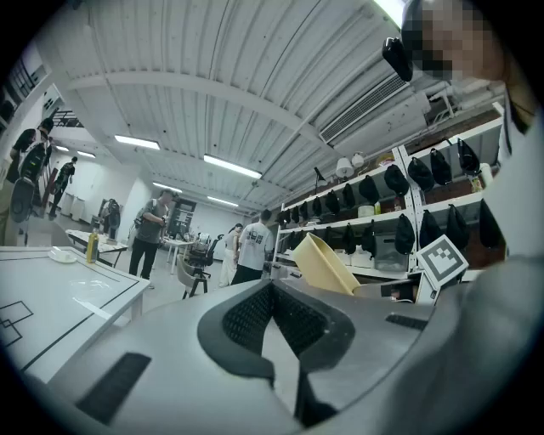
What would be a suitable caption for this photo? A fisheye view from a gripper in a busy white workshop with people standing around and shelves along one side.
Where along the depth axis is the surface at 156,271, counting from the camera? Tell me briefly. Maybe 2.30 meters.
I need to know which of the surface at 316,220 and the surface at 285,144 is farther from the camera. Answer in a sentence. That would be the surface at 285,144.
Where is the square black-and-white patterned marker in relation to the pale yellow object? The patterned marker is to the right of the pale yellow object.
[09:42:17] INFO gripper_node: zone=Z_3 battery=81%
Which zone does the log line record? The log line records the zone as Z_3.
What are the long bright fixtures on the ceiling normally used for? Lighting the room
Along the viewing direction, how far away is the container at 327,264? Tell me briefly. Somewhere near 0.15 meters.
